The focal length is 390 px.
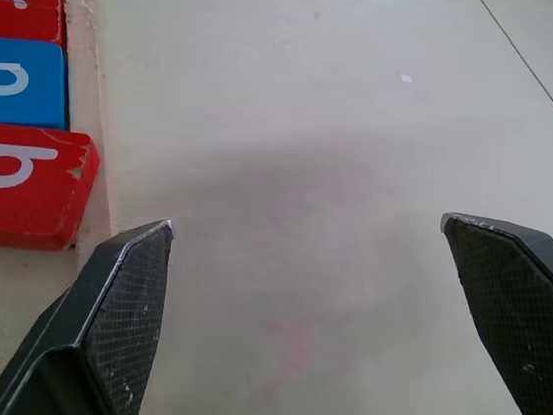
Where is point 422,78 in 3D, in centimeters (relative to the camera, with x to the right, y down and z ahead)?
(6.7, -5.9, 18.1)

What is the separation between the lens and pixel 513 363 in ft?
0.246

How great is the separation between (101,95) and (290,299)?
0.293 feet

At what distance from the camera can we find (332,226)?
13.1 centimetres

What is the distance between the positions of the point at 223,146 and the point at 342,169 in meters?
0.044

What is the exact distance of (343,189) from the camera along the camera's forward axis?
13.9 cm

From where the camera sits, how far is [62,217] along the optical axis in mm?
94

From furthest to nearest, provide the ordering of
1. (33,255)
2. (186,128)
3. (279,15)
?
(279,15) → (186,128) → (33,255)

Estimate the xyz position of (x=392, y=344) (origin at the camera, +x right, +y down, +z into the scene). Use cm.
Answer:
(3.4, 4.0, 11.4)

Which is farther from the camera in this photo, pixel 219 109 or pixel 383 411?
pixel 219 109

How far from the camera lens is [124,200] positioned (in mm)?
111

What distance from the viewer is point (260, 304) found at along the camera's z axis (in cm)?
11.1

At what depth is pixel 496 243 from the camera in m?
0.080

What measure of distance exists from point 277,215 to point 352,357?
0.048 meters

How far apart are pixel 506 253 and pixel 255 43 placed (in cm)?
12.5

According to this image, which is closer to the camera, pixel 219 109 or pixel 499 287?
pixel 499 287

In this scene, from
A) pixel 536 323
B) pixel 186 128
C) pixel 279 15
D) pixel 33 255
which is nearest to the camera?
pixel 536 323

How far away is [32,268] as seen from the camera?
0.307 ft

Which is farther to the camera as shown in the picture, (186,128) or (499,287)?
(186,128)

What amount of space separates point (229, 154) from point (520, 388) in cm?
10.0

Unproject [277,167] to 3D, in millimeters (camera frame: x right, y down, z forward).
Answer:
(0, -14, 136)

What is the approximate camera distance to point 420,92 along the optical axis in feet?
0.577
